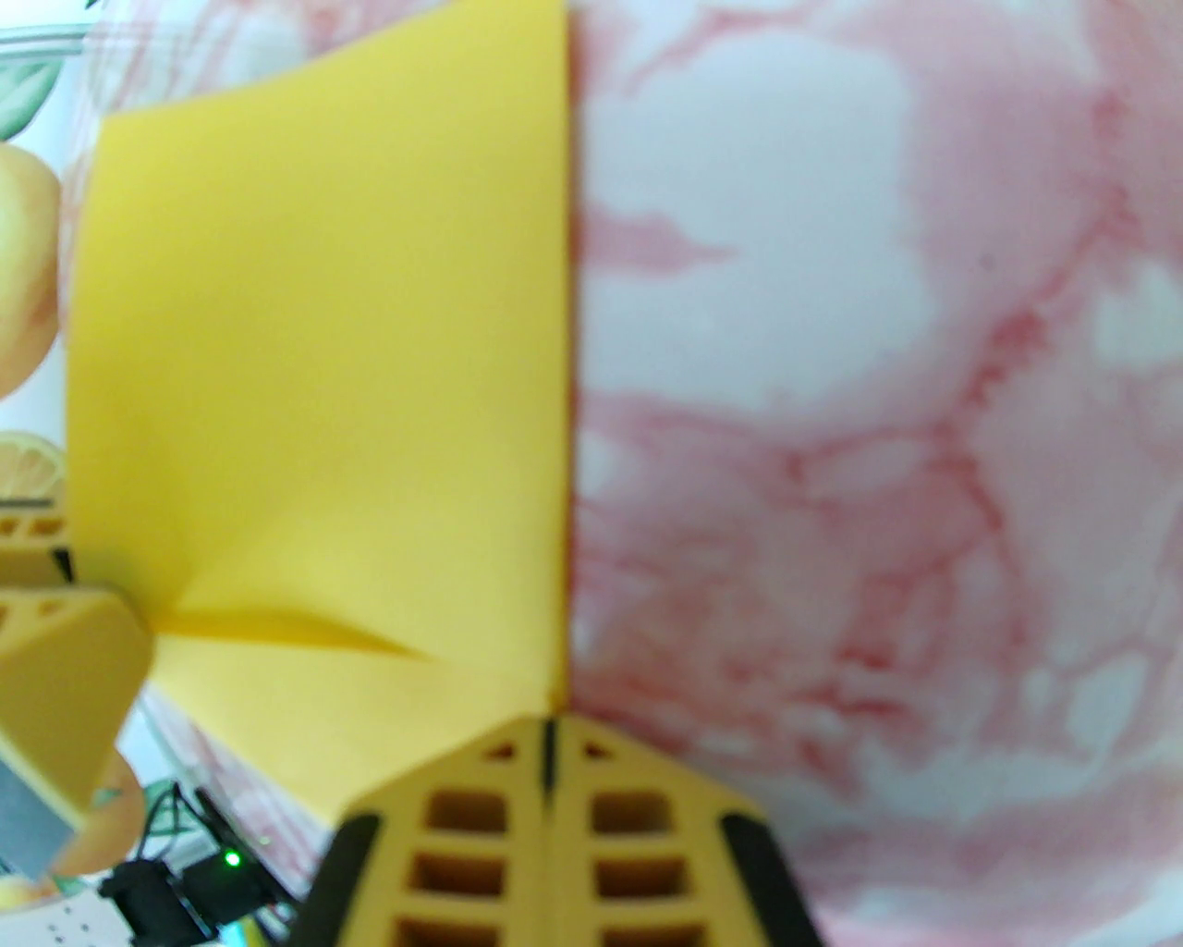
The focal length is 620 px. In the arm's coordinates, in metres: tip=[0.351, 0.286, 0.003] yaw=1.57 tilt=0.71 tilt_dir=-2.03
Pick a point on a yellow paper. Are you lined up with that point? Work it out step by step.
Yellow paper: at (318, 432)
Spot straight below the gripper: (583, 749)
Offset right in the picture: about -0.041 m
Offset up in the picture: about 0.051 m
Picture right, in the arm's axes = (cos(yaw), sin(yaw)) = (cos(1.57), sin(1.57)) = (0.001, 1.000)
Picture up, in the arm's axes = (-sin(yaw), cos(yaw)) = (-1.000, 0.001)
Move = offset right * picture right + offset up * picture up = -0.041 * (0.001, 1.000) + 0.051 * (-1.000, 0.001) = (-0.051, -0.041) m
Target = tip + move = (0.351, 0.286) + (-0.051, -0.041) = (0.300, 0.245) m
Distance to move = sqrt((-0.051)^2 + (-0.041)^2) = 0.065 m
Lined up (within 0.02 m)? 0.065 >= 0.02, so no
